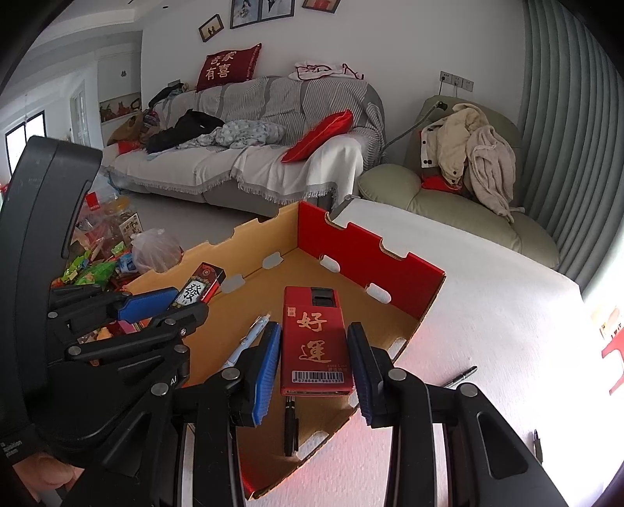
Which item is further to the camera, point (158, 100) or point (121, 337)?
point (158, 100)

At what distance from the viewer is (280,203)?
1136 millimetres

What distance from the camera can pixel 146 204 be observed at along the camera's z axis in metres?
1.564

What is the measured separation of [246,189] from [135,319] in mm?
1148

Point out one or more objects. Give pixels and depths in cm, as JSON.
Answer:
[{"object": "dark pen", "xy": [462, 375], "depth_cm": 23.4}, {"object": "cardboard box", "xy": [371, 257], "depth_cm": 31.8}, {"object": "mahjong case", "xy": [196, 288], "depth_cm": 16.9}, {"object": "white tabletop", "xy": [487, 312], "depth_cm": 32.2}]

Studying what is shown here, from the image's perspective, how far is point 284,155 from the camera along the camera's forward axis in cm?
113.3

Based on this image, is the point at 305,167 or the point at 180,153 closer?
the point at 305,167

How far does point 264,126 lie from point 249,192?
0.578 metres

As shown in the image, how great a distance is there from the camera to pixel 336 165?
937 mm

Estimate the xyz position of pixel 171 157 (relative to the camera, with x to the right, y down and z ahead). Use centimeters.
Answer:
(-100.4, -76.8, 134.0)

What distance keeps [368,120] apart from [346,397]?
5.159ft

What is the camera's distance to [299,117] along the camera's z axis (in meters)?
1.397

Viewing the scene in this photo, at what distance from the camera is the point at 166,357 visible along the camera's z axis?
8.7 centimetres

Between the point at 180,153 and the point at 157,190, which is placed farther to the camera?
the point at 157,190

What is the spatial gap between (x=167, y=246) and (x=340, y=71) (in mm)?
1622

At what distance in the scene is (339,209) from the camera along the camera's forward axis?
1.846 feet

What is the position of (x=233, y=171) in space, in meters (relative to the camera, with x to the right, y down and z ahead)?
(-0.425, -0.502, 1.139)

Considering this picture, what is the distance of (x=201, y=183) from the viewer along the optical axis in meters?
1.261
